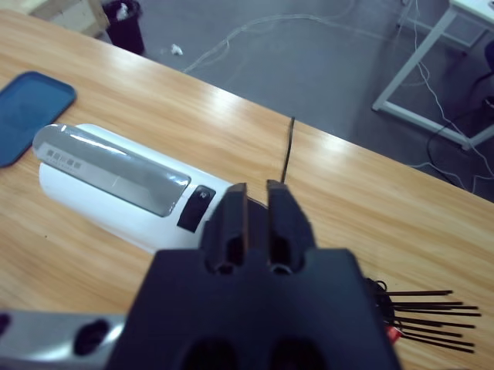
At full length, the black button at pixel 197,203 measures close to 0.05 metres.
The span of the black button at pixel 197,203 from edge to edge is 0.02 metres.
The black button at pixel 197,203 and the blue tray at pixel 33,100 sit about 0.57 metres from each other.
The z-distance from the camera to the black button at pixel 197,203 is 0.23 metres.
